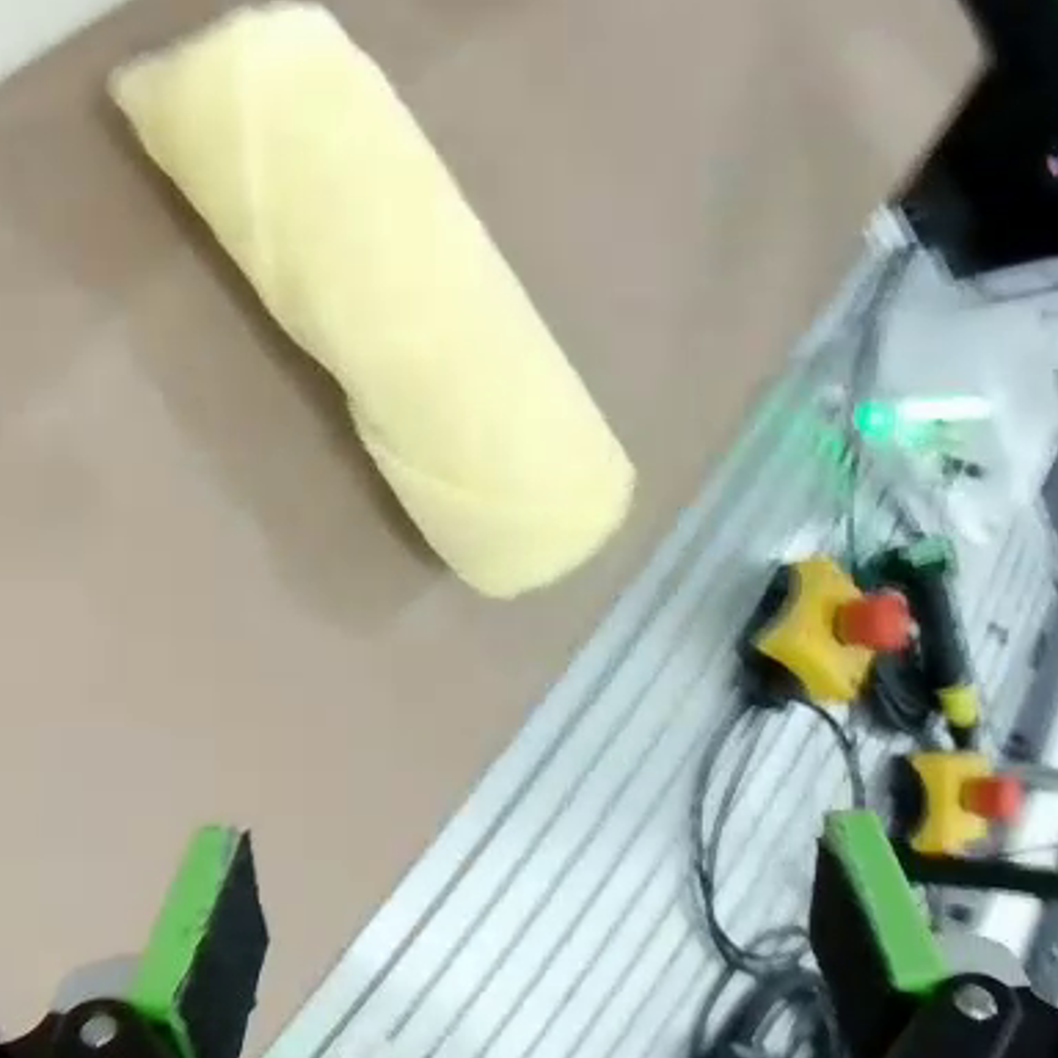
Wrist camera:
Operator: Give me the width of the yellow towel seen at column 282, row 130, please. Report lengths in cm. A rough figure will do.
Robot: From the image, the width of the yellow towel seen at column 282, row 130 is estimated at 7 centimeters.
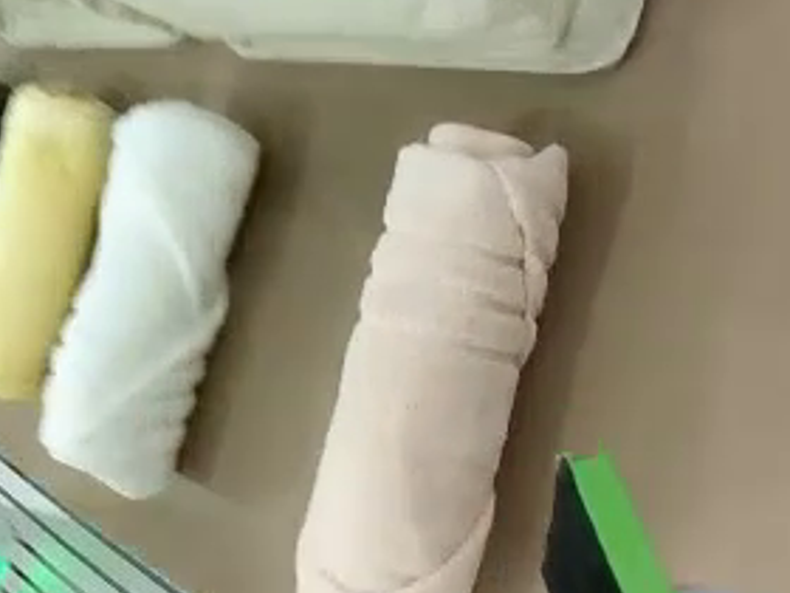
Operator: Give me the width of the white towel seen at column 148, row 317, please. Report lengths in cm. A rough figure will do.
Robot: From the image, the width of the white towel seen at column 148, row 317 is estimated at 8 centimeters.
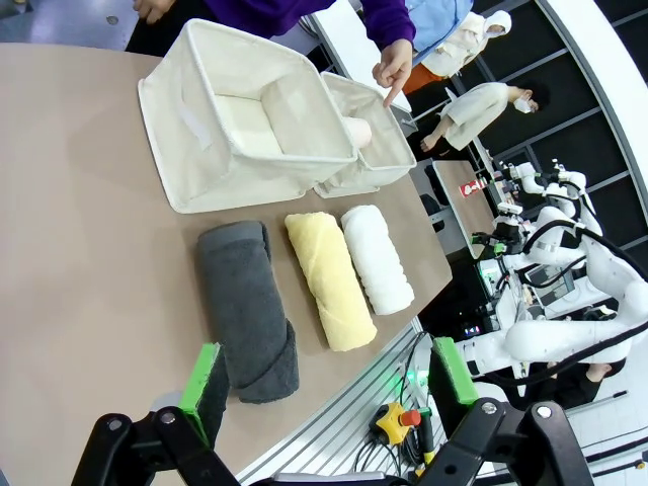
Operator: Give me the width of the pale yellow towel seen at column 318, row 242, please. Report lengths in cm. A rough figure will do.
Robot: From the image, the width of the pale yellow towel seen at column 318, row 242 is estimated at 7 centimeters.
